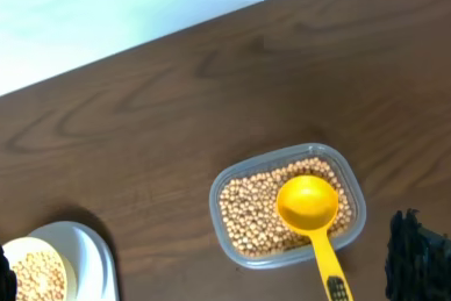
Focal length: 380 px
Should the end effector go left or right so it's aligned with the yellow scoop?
right
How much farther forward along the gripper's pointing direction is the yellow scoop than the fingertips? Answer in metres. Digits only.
0.291
